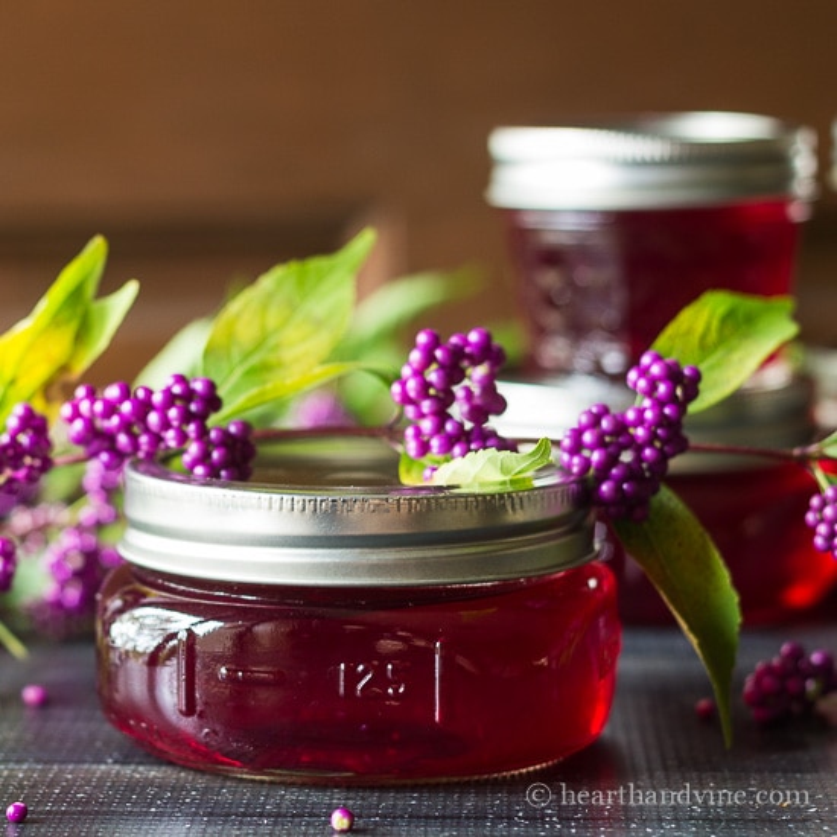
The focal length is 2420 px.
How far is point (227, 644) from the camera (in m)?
0.433
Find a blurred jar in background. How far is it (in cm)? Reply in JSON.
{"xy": [646, 224], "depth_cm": 57.9}
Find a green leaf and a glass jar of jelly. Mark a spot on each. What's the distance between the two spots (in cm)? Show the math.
Green leaf: at (691, 586), depth ≈ 46.0 cm
Glass jar of jelly: at (353, 621), depth ≈ 42.9 cm
Difference in the image plane ≈ 6.3 cm
Depth difference = 46.0 − 42.9 = 3.1 cm
Straight-line distance = √(difference in the image plane² + depth difference²) = √(6.3² + 3.1²) = 7.0 cm
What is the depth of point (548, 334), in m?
0.614
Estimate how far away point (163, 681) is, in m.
0.442
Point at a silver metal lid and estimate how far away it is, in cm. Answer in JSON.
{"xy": [349, 521], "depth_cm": 43.2}
